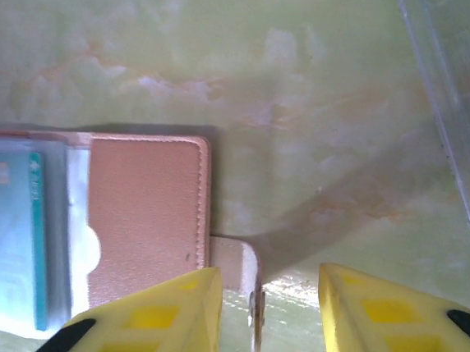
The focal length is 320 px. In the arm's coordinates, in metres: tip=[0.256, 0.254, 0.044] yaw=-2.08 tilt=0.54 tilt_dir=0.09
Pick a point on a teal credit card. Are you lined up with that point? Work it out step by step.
Teal credit card: at (23, 276)
Where the gripper would land: (296, 249)
Offset right in the picture ~ -0.132 m
Offset up in the picture ~ -0.018 m
Picture right, in the arm's axes = (cos(yaw), sin(yaw)) = (cos(-2.08), sin(-2.08)) = (-0.487, -0.873)
Picture up, in the arm's axes = (-sin(yaw), cos(yaw)) = (0.873, -0.487)
Move = offset right * picture right + offset up * picture up = -0.132 * (-0.487, -0.873) + (-0.018) * (0.873, -0.487) = (0.049, 0.124) m
Goal = tip + move = (0.256, 0.254) + (0.049, 0.124) = (0.305, 0.378) m
Length of the move = sqrt(0.049**2 + 0.124**2) = 0.133 m
Lined up (within 0.02 m)? 0.133 >= 0.02, so no
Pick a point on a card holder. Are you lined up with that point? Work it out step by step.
Card holder: at (138, 214)
Where the gripper would land: (296, 249)
Offset right in the picture ~ -0.069 m
Offset up in the picture ~ 0.013 m
Picture right, in the arm's axes = (cos(yaw), sin(yaw)) = (cos(-2.08), sin(-2.08)) = (-0.487, -0.873)
Picture up, in the arm's axes = (-sin(yaw), cos(yaw)) = (0.873, -0.487)
Move = offset right * picture right + offset up * picture up = -0.069 * (-0.487, -0.873) + 0.013 * (0.873, -0.487) = (0.045, 0.054) m
Goal = tip + move = (0.256, 0.254) + (0.045, 0.054) = (0.301, 0.308) m
Length of the move = sqrt(0.045**2 + 0.054**2) = 0.070 m
Lined up (within 0.02 m)? 0.070 >= 0.02, so no
